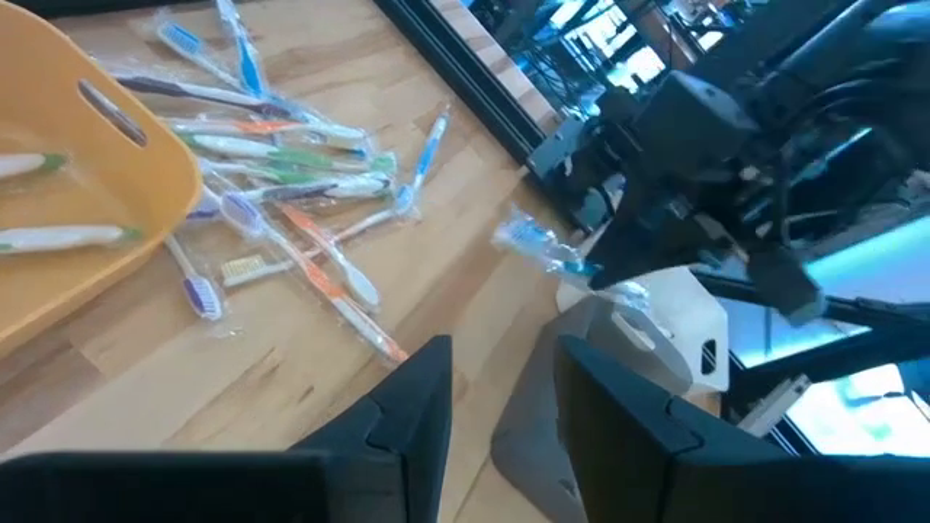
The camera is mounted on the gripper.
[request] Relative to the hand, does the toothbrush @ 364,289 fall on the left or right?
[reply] The toothbrush @ 364,289? left.
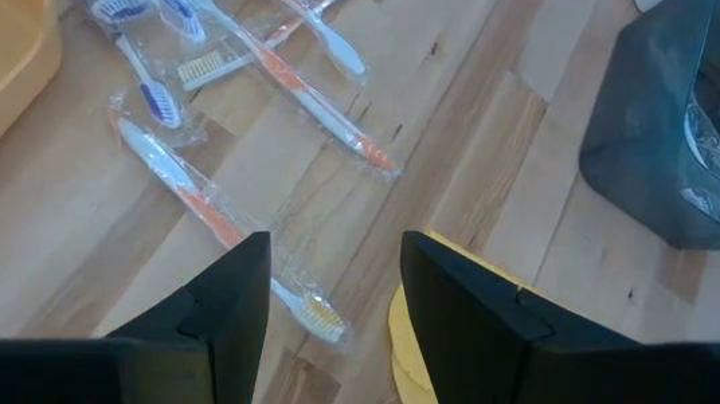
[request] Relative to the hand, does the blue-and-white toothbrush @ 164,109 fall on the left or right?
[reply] The blue-and-white toothbrush @ 164,109? left.
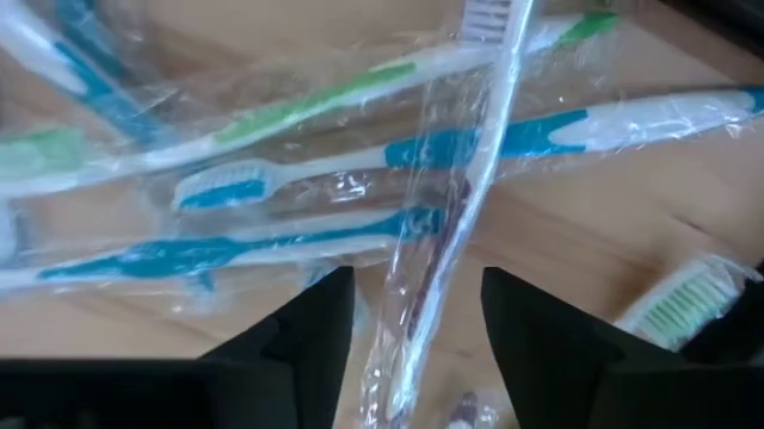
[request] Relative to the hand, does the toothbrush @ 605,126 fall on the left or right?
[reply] The toothbrush @ 605,126? right.
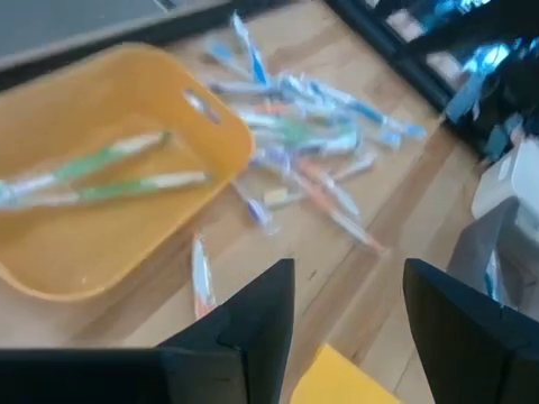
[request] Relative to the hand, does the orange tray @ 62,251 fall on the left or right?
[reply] The orange tray @ 62,251? left.
